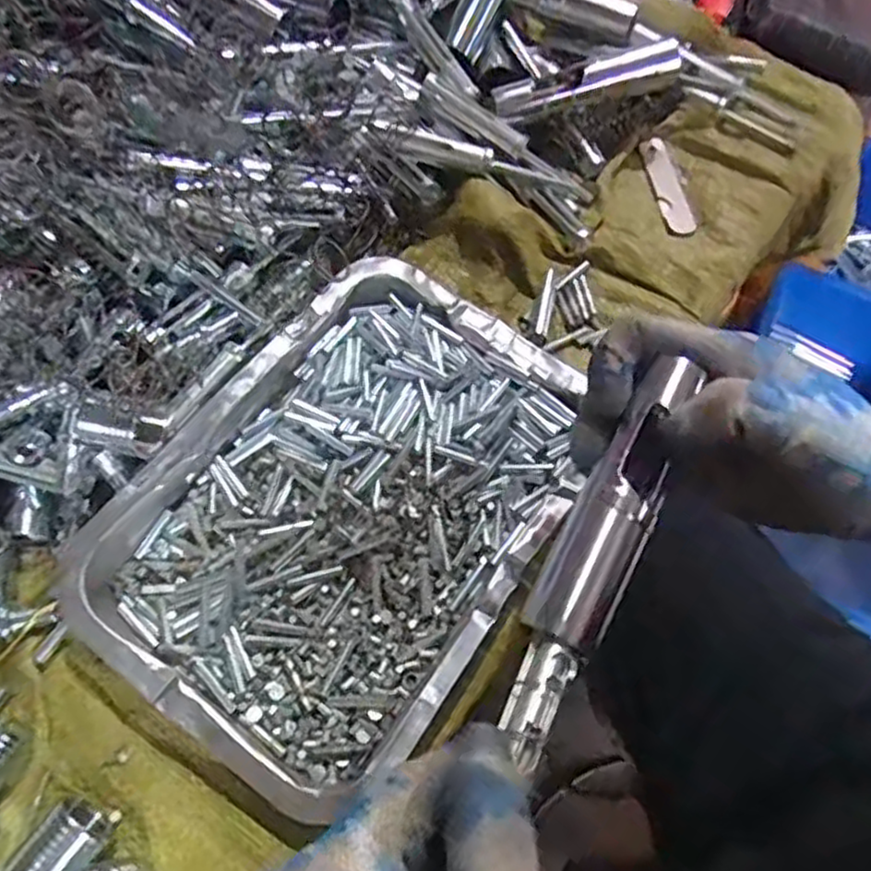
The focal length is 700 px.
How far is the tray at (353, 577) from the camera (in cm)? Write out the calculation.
Endpoints: (521, 336), (171, 724)
Actual span ≈ 26.7 cm
Apparent span = √((521 - 171)² + (724 - 336)²) = 523 px
Distance = focal length · actual span / apparent span = 700 · 26.7 / 523 = 35.7 cm
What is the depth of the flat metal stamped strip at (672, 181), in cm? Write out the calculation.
Endpoints: (651, 138), (687, 236)
Actual span ≈ 7.0 cm
Apparent span = √((687 - 651)² + (236 - 138)²) = 104 px
Distance = focal length · actual span / apparent span = 700 · 7.0 / 104 = 47.1 cm
